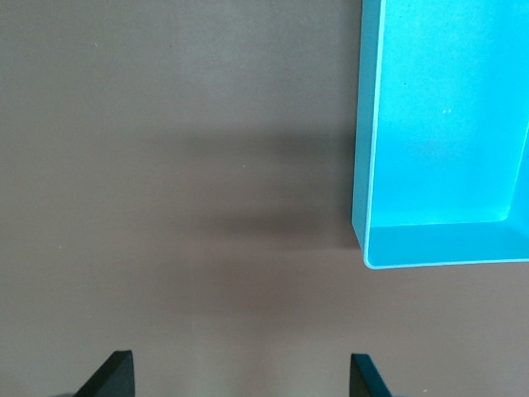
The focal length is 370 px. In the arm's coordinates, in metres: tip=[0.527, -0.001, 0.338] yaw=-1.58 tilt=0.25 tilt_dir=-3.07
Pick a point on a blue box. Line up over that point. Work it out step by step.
Blue box: pixel (462, 165)
Spot straight below the gripper: (252, 182)
Error right in the picture ≈ 0.276 m
Error up in the picture ≈ 0.019 m
Picture right, in the arm's axes = (cos(yaw), sin(yaw)) = (cos(-1.58), sin(-1.58)) = (-0.009, -1.000)
Picture up, in the arm's axes = (-sin(yaw), cos(yaw)) = (1.000, -0.009)
Move = error right · picture right + error up · picture up = 0.276 · (-0.009, -1.000) + 0.019 · (1.000, -0.009) = (0.017, -0.276) m
Goal = tip + move = (0.527, -0.001) + (0.017, -0.276) = (0.544, -0.277) m
Length of the move = √(0.017² + (-0.276)²) = 0.277 m
Lined up before moving (within 0.02 m)? 0.277 ≥ 0.02, so no
